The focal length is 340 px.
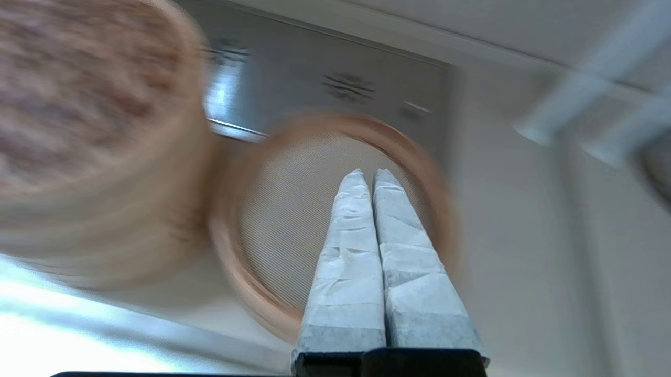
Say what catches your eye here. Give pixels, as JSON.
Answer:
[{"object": "lid", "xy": [78, 94]}]

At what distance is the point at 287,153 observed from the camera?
35.9 cm
